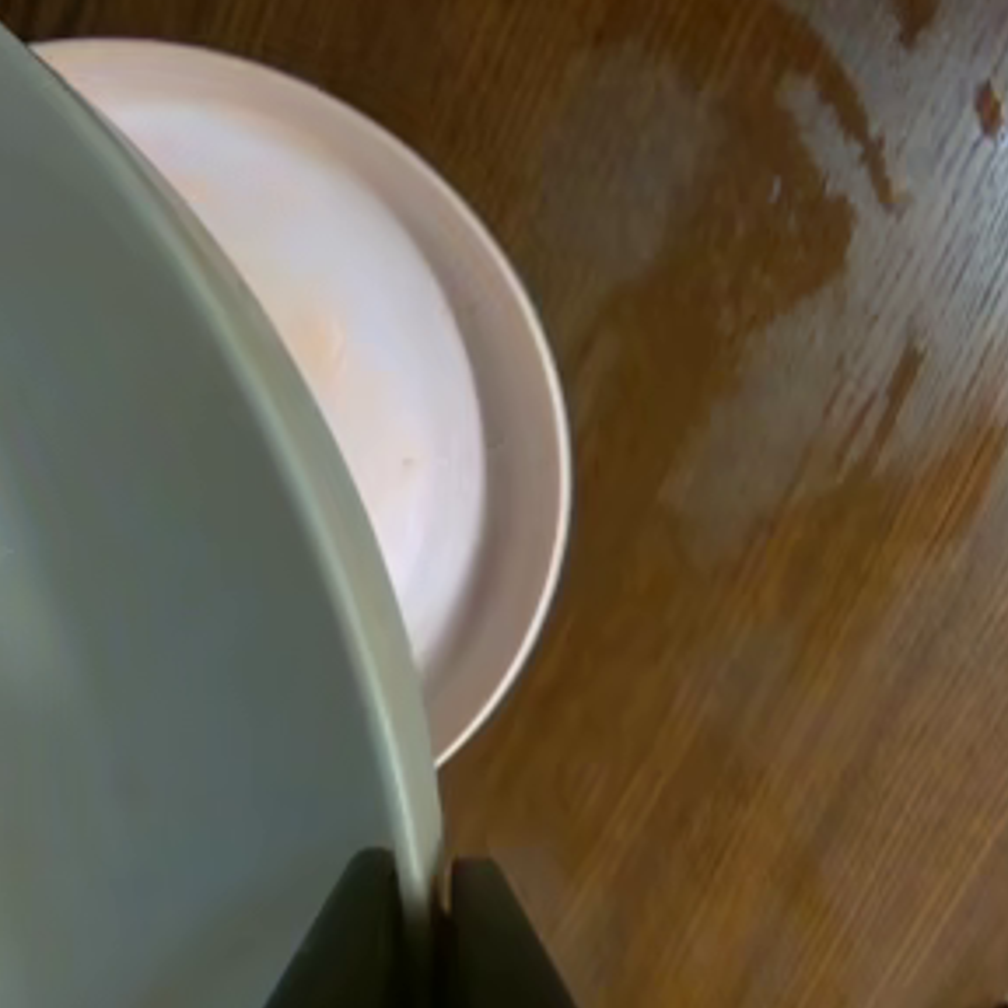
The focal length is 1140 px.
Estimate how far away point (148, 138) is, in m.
0.24
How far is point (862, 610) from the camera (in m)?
0.29
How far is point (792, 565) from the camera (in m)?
0.28
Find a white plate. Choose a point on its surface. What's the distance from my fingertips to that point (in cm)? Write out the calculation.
Where the fingertips would meet: at (417, 909), depth ≈ 9.5 cm
White plate: at (365, 253), depth ≈ 25.6 cm
Forward = object depth − fingertip depth = 25.6 − 9.5 = 16.1 cm
Right of the fingertips ≈ -1.2 cm
Down from the fingertips ≈ -8.9 cm
Total distance = √(forward² + right² + down²) = √(16.1² + (-1.2)² + (-8.9)²) = 18.4 cm
